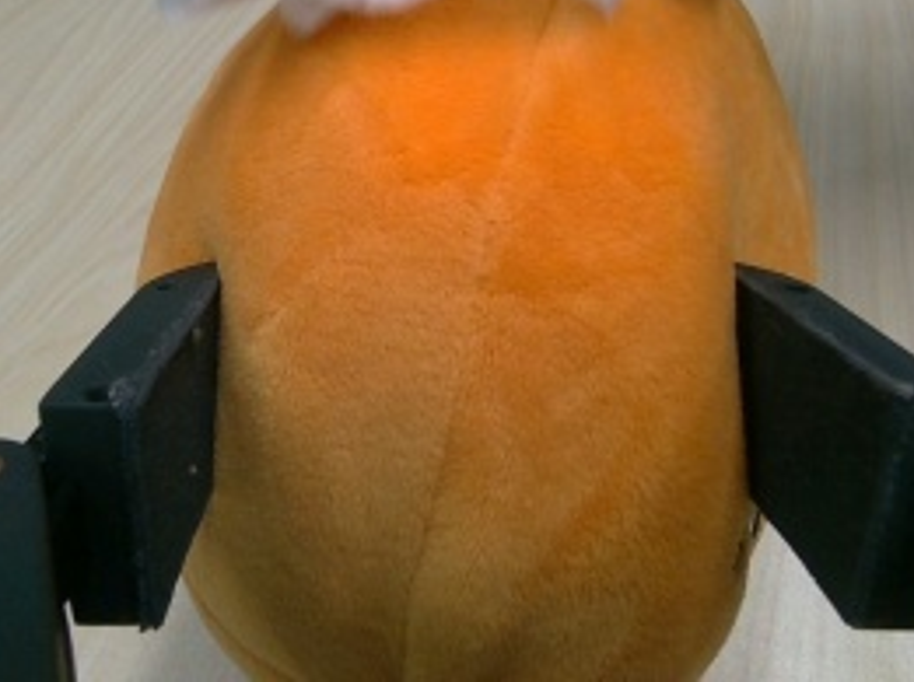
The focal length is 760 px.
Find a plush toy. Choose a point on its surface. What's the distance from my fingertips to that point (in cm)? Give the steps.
Where the fingertips would meet: at (467, 313), depth ≈ 11.4 cm
Plush toy: at (481, 176), depth ≈ 7.8 cm
Forward = object depth - fingertip depth = 7.8 - 11.4 = -3.6 cm
Right of the fingertips ≈ -0.2 cm
Down from the fingertips ≈ -1.6 cm
Straight-line distance = √(forward² + right² + down²) = √((-3.6)² + (-0.2)² + (-1.6)²) = 3.9 cm
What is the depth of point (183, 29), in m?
0.352
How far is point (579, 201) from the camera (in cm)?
7.8
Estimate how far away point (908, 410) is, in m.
0.065
